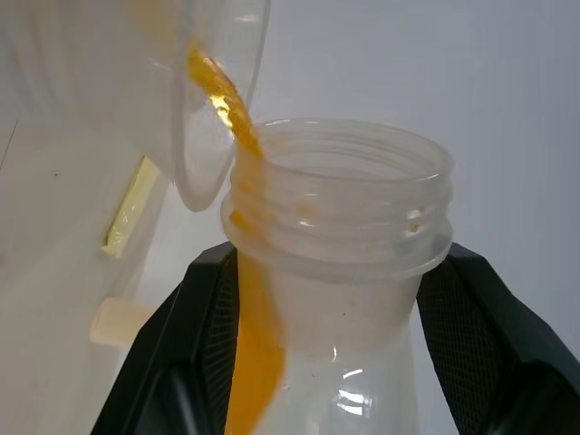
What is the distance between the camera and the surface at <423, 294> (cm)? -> The surface at <423, 294> sits about 8.2 cm away.
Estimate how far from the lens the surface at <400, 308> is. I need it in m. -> It's 0.083 m away.
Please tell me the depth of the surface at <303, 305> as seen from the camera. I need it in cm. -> About 8.3 cm.
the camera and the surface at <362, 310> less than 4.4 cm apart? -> No
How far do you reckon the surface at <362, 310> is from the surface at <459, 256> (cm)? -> They're about 2.4 cm apart.
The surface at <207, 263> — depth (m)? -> Close to 0.075 m.
